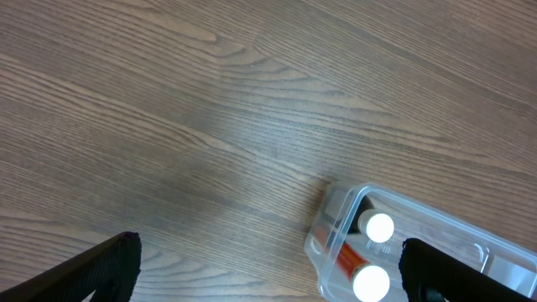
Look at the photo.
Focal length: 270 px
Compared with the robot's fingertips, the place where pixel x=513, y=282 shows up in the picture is lower.
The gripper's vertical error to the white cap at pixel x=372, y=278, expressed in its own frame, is 13.8 centimeters down.
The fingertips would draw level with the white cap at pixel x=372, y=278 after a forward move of 9.9 centimeters.
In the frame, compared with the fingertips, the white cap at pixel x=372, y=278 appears lower.
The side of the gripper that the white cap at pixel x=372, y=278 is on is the right.
